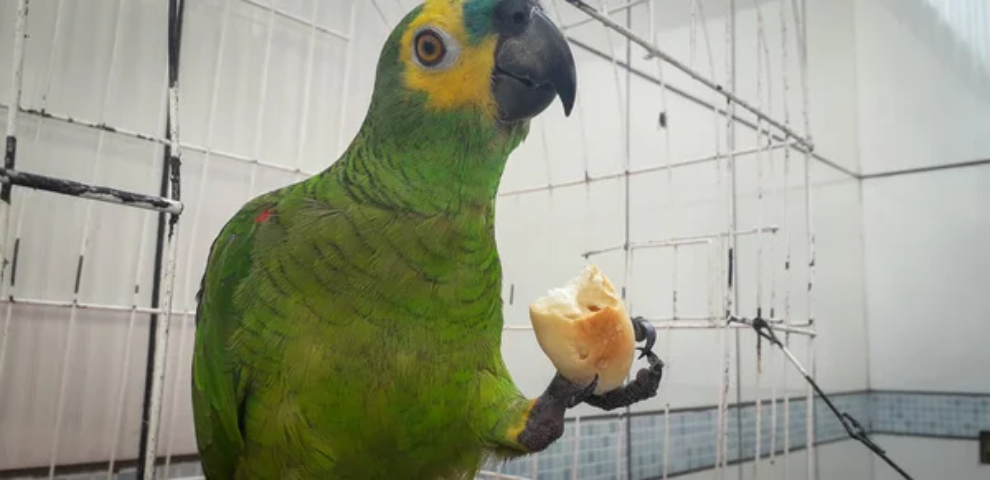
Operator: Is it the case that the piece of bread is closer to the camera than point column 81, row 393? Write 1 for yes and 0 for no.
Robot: 1
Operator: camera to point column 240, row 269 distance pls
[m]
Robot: About 0.37 m
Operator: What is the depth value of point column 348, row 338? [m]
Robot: About 0.36 m
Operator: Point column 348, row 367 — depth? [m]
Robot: About 0.36 m
